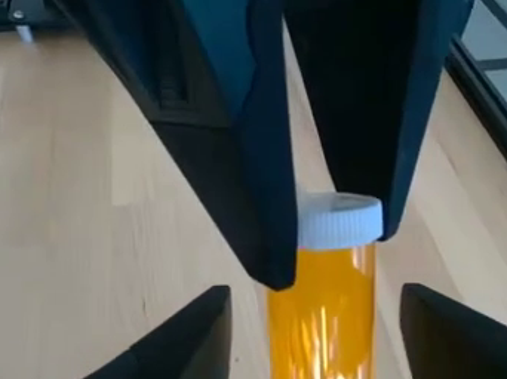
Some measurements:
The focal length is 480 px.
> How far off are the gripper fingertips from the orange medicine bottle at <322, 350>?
1.5cm.
